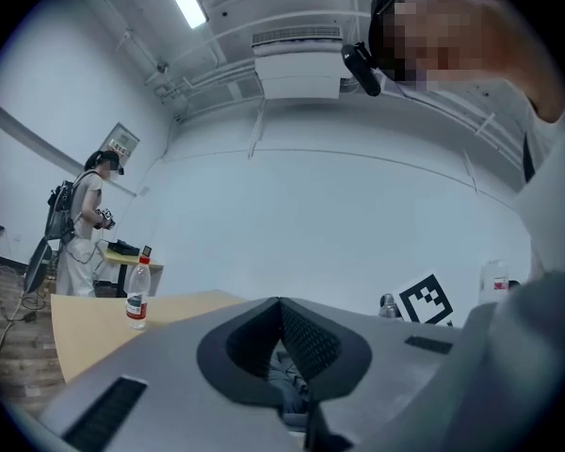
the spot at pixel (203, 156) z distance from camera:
1.58 meters.
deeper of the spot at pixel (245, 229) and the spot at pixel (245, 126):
The spot at pixel (245, 126).
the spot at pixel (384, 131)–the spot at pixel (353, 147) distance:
0.54 meters.
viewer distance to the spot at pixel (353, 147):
1.24 meters.
